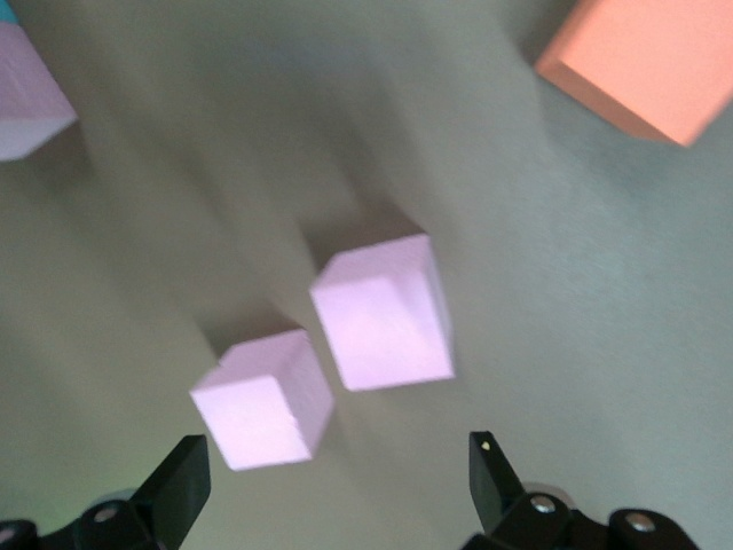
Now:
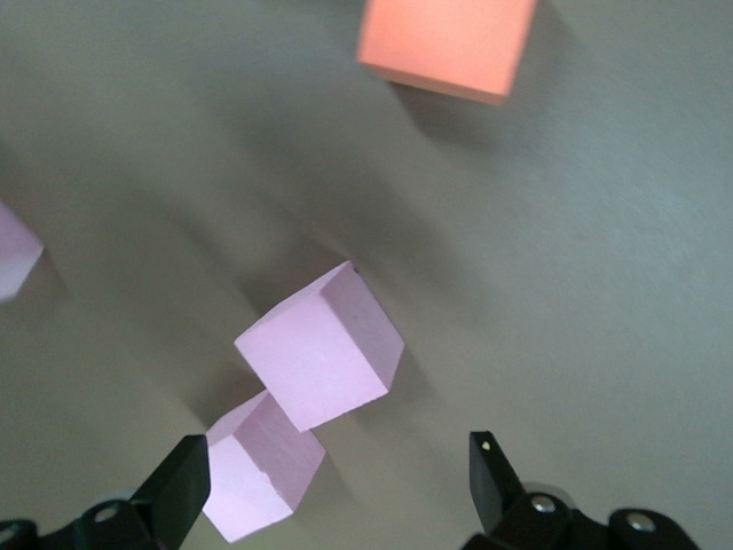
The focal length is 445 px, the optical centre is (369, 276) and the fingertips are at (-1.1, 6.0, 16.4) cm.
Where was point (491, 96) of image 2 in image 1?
[667, 141]
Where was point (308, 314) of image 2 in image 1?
[400, 285]
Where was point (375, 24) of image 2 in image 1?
[594, 28]
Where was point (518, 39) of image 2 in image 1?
[721, 100]
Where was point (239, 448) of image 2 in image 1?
[275, 390]
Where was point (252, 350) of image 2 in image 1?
[329, 303]
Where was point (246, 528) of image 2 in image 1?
[254, 459]
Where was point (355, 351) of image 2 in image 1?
[434, 332]
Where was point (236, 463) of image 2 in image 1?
[266, 402]
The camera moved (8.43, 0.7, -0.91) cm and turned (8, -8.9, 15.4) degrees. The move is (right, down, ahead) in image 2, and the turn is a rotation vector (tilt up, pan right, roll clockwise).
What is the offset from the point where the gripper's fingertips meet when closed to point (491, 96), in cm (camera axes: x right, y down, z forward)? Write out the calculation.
Same point in image 1: (667, 141)
Lens distortion: small
With the camera's turn undone = (667, 141) rotated by (-8, 8.9, -15.4) degrees = (717, 106)
Shift in x = 717 - 491 = 226 px
Pixels from centre = 717 - 369 = 348 px
Depth = (focal length * move right - pixels from centre * move ahead) / shift = (445 * 8.43 - 348 * (-0.91)) / 226 = (3751.35 - (-316.68)) / 226 = 4068.03 / 226 = 18.0 cm
Right of the camera = (x - centre x) * depth / focal length = (491 - 369) * 18.0 / 445 = 4.9 cm
Down from the camera = (y - centre y) * depth / focal length = (96 - 276) * 18.0 / 445 = -7.3 cm
Offset = (right, down, depth) - fingertips = (4.9, -7.3, 18.0) - (-1.1, 6.0, 16.4) = (6.0, -13.3, 1.6) cm
Between the fingers? no
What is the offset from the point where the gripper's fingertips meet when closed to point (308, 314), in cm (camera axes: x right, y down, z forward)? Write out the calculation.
Same point in image 1: (400, 285)
Lens distortion: small
With the camera's turn undone = (400, 285) rotated by (-8, 8.9, -15.4) degrees = (481, 330)
Shift in x = 481 - 308 = 173 px
Pixels from centre = 481 - 369 = 112 px
Depth = (focal length * move right - pixels from centre * move ahead) / shift = (445 * 8.43 - 112 * (-0.91)) / 173 = (3751.35 - (-101.92)) / 173 = 3853.27 / 173 = 22.3 cm
Right of the camera = (x - centre x) * depth / focal length = (308 - 369) * 22.3 / 445 = -3.1 cm
Down from the camera = (y - centre y) * depth / focal length = (314 - 276) * 22.3 / 445 = 1.9 cm
Offset = (right, down, depth) - fingertips = (-3.1, 1.9, 22.3) - (-1.1, 6.0, 16.4) = (-2.0, -4.1, 5.9) cm
Between the fingers? no
